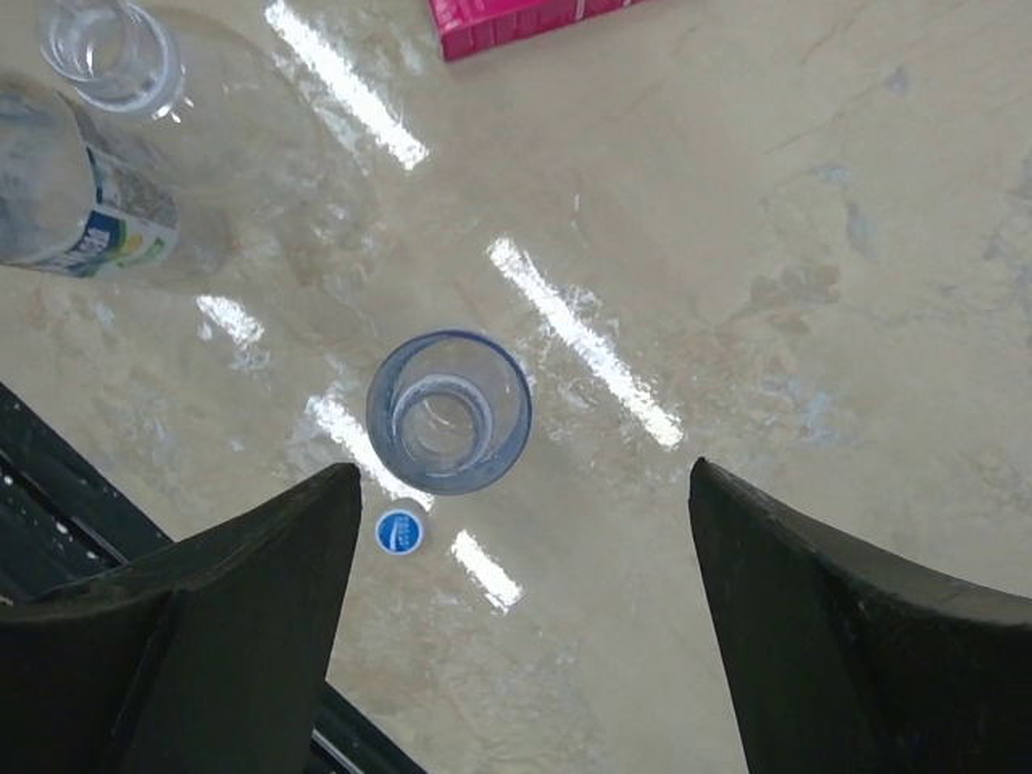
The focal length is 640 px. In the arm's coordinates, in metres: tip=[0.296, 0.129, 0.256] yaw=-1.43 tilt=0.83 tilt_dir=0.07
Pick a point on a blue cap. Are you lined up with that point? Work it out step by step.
Blue cap: pixel (399, 528)
Where the gripper would land, going straight down: (496, 405)
Gap right in the picture ≈ -0.059 m
Gap up in the picture ≈ -0.073 m
Picture right, in the arm's axes = (cos(yaw), sin(yaw)) = (cos(-1.43), sin(-1.43)) = (0.140, -0.990)
Picture up, in the arm's axes = (-sin(yaw), cos(yaw)) = (0.990, 0.140)
Move = gap right · picture right + gap up · picture up = -0.059 · (0.140, -0.990) + (-0.073) · (0.990, 0.140) = (-0.081, 0.048) m
Goal = tip + move = (0.296, 0.129) + (-0.081, 0.048) = (0.215, 0.177) m
Distance to move = √((-0.081)² + 0.048²) = 0.094 m
Lined up (within 0.02 m)? 0.094 ≥ 0.02, so no
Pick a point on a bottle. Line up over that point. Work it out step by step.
Bottle: pixel (231, 137)
Where the gripper would land, going straight down: (496, 405)
Gap right in the picture ≈ -0.097 m
Gap up in the picture ≈ 0.105 m
Picture right, in the arm's axes = (cos(yaw), sin(yaw)) = (cos(-1.43), sin(-1.43)) = (0.140, -0.990)
Picture up, in the arm's axes = (-sin(yaw), cos(yaw)) = (0.990, 0.140)
Move = gap right · picture right + gap up · picture up = -0.097 · (0.140, -0.990) + 0.105 · (0.990, 0.140) = (0.090, 0.111) m
Goal = tip + move = (0.296, 0.129) + (0.090, 0.111) = (0.386, 0.240) m
Distance to move = √(0.090² + 0.111²) = 0.143 m
Lined up already (within 0.02 m)? 0.143 ≥ 0.02, so no
